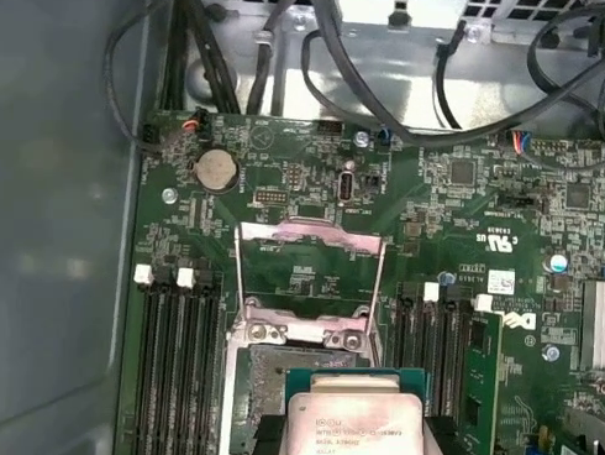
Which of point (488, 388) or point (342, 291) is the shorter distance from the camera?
point (488, 388)
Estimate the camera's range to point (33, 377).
18 centimeters
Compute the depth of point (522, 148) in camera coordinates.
22 centimeters
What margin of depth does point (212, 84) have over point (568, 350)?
4 centimeters
